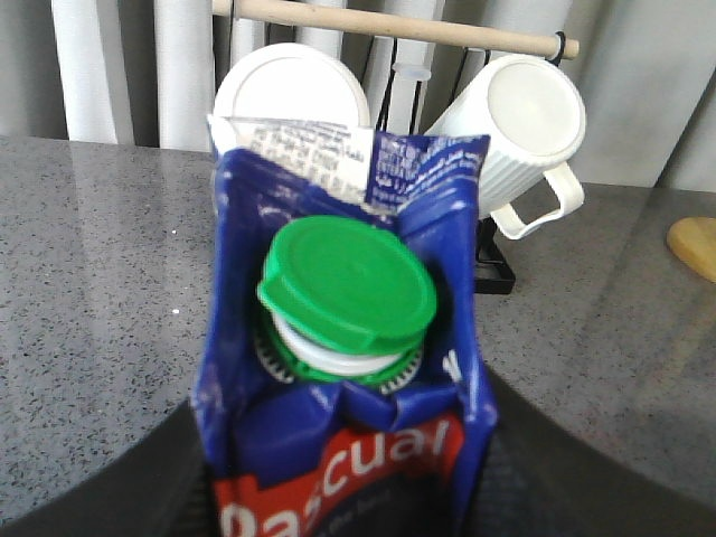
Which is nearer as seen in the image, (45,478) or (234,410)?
(234,410)

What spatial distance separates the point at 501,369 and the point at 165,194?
311 millimetres

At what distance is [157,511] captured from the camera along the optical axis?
0.204 ft

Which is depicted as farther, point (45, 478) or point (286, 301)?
point (45, 478)

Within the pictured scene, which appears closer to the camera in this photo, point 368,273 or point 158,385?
point 368,273

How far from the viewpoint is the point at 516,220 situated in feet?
1.311

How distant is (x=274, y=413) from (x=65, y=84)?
52.9 cm

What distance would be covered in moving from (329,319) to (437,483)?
38 millimetres

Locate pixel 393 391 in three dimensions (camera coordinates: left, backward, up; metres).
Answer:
(-0.005, -0.086, -0.023)

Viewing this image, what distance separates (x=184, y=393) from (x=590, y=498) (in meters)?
0.274

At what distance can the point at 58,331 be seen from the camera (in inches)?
12.91

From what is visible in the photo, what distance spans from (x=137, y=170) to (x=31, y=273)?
0.160 metres

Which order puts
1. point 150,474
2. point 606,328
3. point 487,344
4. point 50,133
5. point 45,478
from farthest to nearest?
point 50,133
point 606,328
point 487,344
point 45,478
point 150,474

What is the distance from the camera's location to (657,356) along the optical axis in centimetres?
39.4

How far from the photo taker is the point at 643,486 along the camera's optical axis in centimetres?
6.8

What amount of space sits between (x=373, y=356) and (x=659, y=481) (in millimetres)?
297

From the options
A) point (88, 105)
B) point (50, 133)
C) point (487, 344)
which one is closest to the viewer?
point (487, 344)

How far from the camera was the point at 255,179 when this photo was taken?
0.298 feet

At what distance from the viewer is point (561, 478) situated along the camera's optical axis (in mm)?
69

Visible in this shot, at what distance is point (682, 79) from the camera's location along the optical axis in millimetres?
568

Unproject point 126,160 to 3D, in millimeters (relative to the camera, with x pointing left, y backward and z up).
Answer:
(215, -512, 77)

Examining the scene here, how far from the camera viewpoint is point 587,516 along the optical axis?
6.2 cm

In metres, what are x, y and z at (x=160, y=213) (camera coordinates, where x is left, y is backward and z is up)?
(0.162, -0.449, 0.025)
